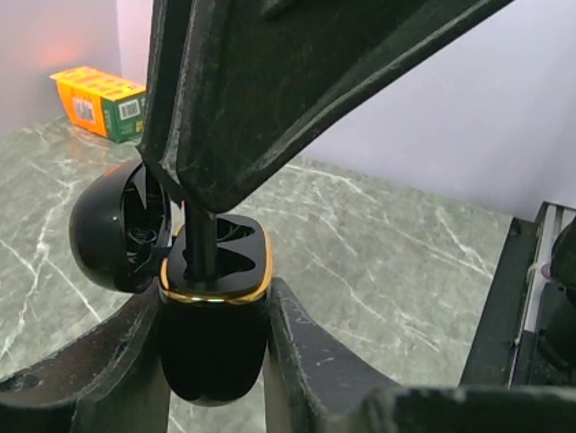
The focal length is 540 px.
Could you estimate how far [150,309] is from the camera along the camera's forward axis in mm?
113

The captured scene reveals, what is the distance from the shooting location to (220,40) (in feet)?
0.299

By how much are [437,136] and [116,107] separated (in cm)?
45.2

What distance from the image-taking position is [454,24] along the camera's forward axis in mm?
103

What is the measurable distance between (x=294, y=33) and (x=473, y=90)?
655 mm

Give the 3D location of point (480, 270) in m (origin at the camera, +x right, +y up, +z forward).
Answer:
(0.206, -0.058, 0.597)

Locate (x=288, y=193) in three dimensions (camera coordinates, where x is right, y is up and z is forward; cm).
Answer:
(-0.1, 3.0, 70.4)

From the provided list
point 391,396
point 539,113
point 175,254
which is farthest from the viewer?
point 539,113

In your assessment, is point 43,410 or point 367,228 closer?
point 43,410

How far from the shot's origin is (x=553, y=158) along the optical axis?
27.38 inches

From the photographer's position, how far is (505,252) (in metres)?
0.636

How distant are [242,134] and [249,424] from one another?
0.348m

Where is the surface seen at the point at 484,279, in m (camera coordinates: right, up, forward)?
(0.206, -0.067, 0.583)

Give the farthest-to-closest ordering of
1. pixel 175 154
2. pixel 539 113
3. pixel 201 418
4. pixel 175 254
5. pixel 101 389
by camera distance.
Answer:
1. pixel 539 113
2. pixel 201 418
3. pixel 175 254
4. pixel 175 154
5. pixel 101 389

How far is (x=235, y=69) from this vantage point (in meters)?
0.094

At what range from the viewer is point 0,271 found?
20.50 inches

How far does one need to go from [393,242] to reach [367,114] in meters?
0.229

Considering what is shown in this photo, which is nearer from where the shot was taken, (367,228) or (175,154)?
(175,154)

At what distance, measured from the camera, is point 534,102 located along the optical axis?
673 millimetres

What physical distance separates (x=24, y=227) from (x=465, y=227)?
521mm

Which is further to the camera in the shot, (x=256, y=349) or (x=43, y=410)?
(x=256, y=349)

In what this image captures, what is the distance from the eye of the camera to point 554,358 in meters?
0.472
